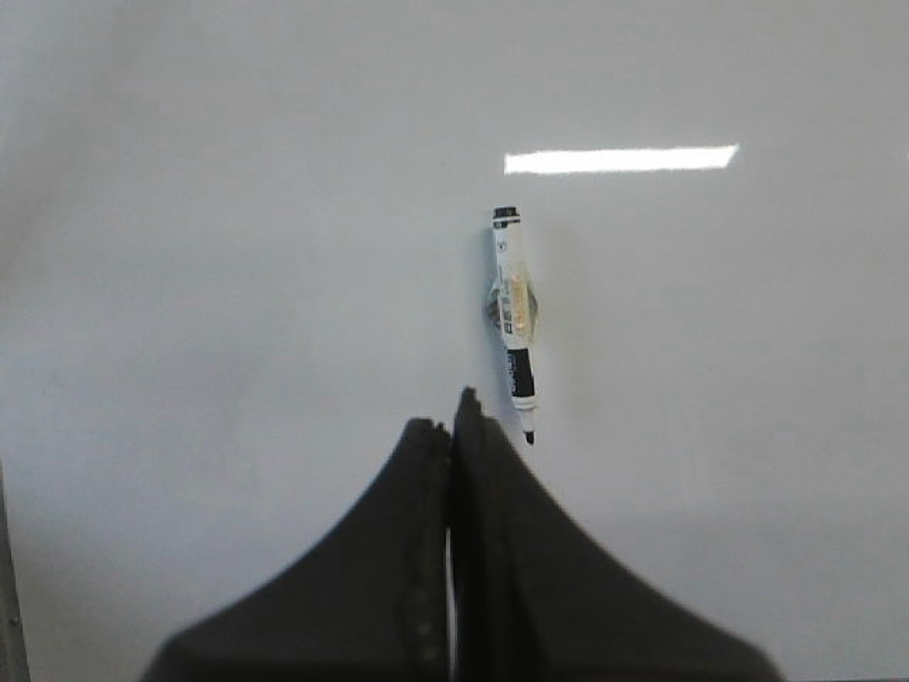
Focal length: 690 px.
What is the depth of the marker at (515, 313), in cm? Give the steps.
Real size ~ 13.9 cm
Edges: (501, 207), (533, 442)
Apparent size = sqrt((533 - 501)**2 + (442 - 207)**2) = 237 px
Depth = focal length * real size / apparent size = 690 * 13.9 / 237 = 40.5 cm
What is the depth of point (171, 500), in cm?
41.8
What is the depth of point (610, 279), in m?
0.403
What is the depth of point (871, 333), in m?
0.410
